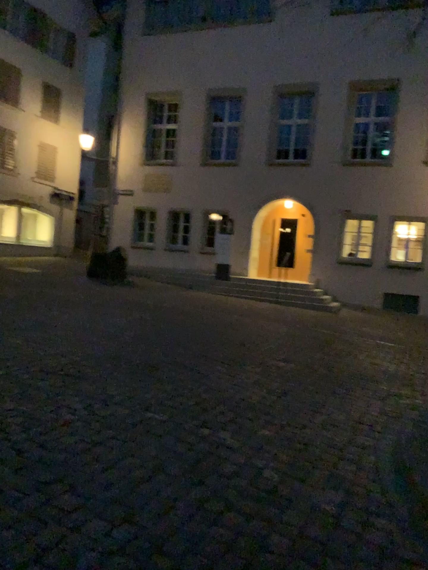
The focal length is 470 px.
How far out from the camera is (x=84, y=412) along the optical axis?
352cm

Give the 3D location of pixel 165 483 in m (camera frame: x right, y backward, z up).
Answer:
(-0.26, -2.59, -1.12)

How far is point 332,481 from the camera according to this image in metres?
2.83

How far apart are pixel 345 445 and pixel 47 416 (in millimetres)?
2155

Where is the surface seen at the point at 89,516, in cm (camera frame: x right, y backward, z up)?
(-58, -220, -111)

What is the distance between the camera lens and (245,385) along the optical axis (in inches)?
187

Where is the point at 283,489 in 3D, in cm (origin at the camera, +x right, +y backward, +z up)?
(39, -267, -119)

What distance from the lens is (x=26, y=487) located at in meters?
2.40

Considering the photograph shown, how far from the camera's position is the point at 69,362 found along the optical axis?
4742 millimetres

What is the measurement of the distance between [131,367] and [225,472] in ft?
7.42

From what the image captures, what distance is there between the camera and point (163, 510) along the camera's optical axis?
7.61ft

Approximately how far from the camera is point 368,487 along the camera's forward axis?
278 centimetres

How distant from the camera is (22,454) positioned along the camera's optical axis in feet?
9.02

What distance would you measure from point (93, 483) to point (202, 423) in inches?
48.3

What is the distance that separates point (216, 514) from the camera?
235 cm
